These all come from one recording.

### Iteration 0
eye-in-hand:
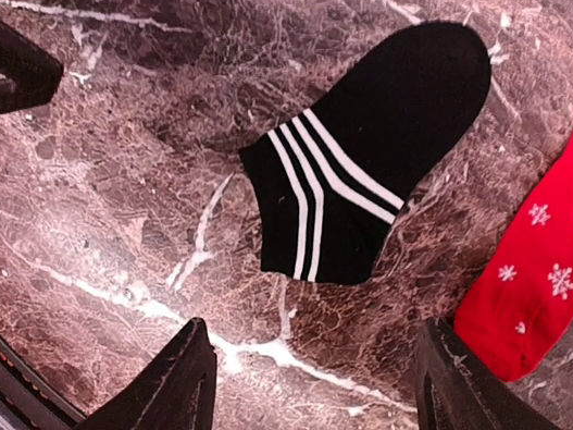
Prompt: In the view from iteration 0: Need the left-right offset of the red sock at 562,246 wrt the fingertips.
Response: 0.159 m to the right.


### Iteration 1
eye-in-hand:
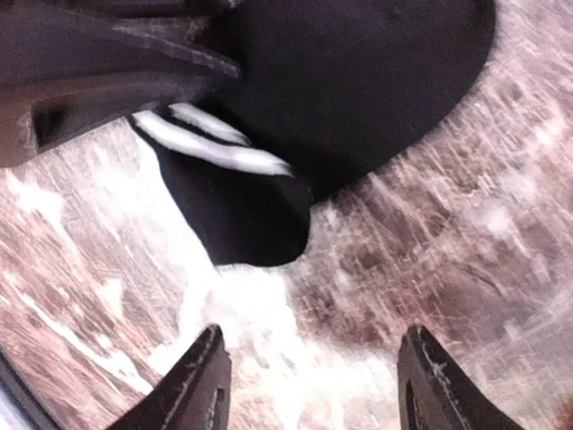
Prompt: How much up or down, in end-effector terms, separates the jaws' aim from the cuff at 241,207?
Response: 0.023 m up.

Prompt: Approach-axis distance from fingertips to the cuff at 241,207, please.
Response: ~0.042 m.

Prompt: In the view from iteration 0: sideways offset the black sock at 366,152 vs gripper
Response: 0.029 m to the right.


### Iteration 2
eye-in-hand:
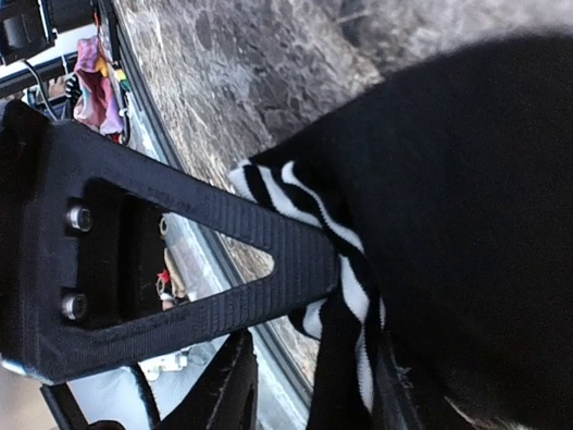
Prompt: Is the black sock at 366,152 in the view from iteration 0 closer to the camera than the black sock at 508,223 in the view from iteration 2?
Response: No.


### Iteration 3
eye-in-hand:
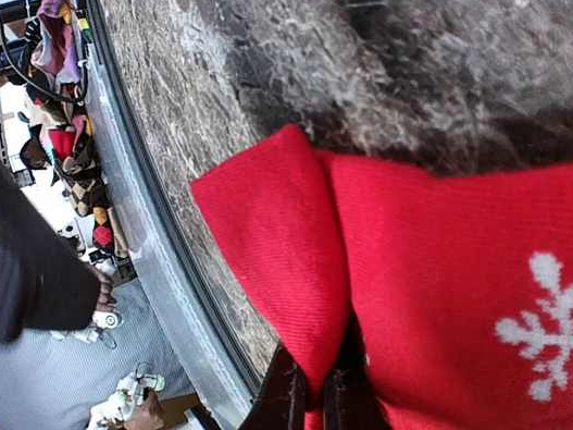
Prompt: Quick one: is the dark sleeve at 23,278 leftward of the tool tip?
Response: Yes.

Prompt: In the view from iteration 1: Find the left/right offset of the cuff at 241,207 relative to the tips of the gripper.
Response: 0.024 m to the left.

